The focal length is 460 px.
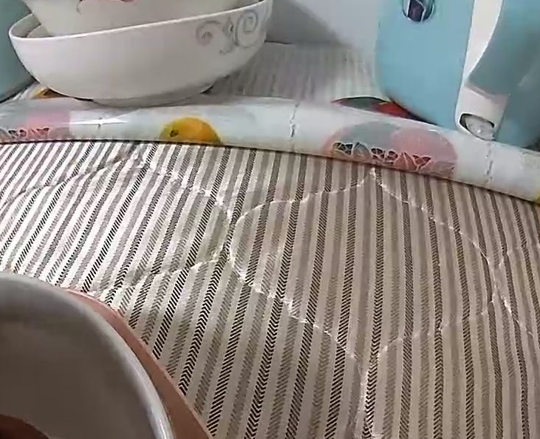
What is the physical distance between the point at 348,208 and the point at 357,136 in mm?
46

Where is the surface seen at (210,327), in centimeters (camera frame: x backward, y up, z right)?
(-19.9, -4.8, -2.6)

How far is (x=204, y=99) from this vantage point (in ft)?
1.028

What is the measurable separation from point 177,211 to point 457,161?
0.558ft

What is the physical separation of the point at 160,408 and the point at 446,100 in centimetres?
27.6

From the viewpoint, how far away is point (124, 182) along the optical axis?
10.59 inches

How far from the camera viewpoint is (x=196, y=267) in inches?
8.81

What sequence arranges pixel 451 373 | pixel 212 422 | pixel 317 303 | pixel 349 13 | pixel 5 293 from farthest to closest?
pixel 349 13 → pixel 317 303 → pixel 451 373 → pixel 212 422 → pixel 5 293

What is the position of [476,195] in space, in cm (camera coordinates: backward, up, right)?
(-27.6, 2.3, 13.4)

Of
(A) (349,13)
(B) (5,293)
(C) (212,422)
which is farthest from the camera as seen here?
(A) (349,13)

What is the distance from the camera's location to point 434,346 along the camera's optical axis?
198 millimetres

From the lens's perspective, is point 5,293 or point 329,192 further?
point 329,192

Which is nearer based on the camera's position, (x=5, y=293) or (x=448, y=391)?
(x=5, y=293)

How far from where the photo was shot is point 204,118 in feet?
0.911

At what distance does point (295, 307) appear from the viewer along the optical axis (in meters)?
0.210

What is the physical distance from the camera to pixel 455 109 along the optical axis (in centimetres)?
28.5

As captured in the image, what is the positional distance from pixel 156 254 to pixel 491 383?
6.99 inches

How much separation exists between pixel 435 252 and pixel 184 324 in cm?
13.9

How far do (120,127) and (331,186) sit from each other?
0.452 feet

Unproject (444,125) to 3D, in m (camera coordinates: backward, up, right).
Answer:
(-0.299, 0.071, 0.122)

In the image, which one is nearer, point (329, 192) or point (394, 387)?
point (394, 387)

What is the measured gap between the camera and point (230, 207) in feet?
0.835

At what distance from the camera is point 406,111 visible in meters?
0.329
